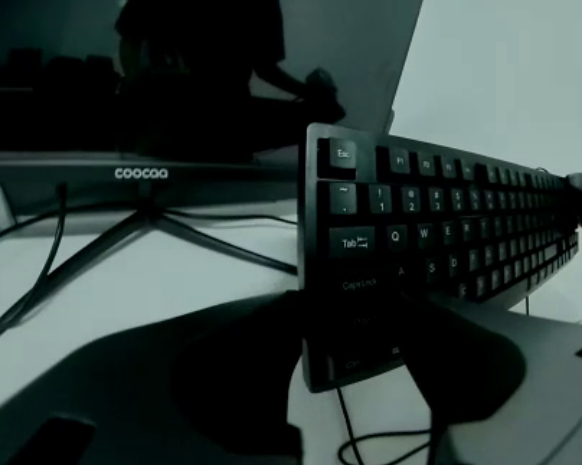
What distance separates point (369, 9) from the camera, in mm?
164
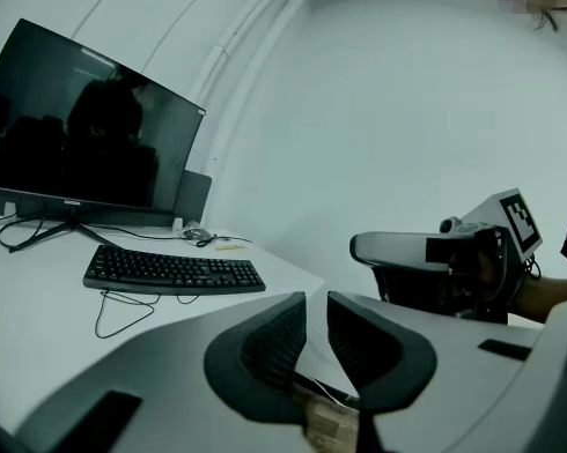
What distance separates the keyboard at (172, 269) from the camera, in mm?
414
